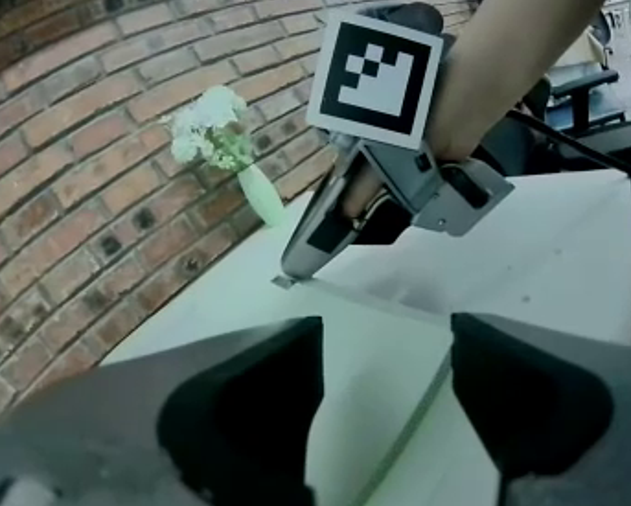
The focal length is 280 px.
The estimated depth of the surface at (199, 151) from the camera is 41.3 centimetres.
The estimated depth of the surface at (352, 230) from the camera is 18.5 centimetres.
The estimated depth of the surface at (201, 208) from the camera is 54.3 centimetres.
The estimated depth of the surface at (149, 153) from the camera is 47.5 centimetres.
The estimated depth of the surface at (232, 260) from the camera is 54.0 centimetres.
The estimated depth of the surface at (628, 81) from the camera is 106.5 centimetres.
